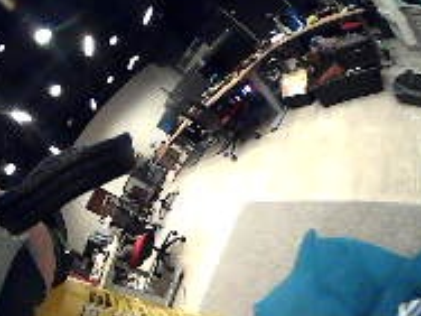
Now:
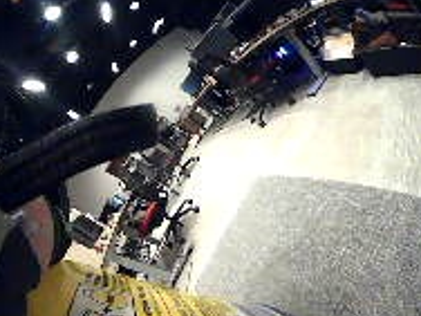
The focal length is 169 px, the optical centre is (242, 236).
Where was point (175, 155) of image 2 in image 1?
[155, 190]
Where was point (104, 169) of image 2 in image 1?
[85, 206]
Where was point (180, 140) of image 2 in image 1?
[157, 175]
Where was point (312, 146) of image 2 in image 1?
[277, 175]
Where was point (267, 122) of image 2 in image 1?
[238, 156]
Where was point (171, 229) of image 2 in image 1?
[159, 260]
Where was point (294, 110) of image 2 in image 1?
[261, 144]
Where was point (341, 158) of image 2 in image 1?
[300, 181]
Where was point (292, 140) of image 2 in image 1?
[261, 171]
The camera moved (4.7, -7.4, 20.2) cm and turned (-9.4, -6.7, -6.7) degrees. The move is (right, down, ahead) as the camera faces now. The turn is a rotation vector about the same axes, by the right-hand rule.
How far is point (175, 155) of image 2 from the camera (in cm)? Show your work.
In image 1: (155, 190)
Lens distortion: too large to triangulate
Depth by eye ≈ 381.1 cm
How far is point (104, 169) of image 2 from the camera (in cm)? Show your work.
In image 1: (85, 206)
Lens distortion: too large to triangulate
Depth by eye ≈ 425.5 cm
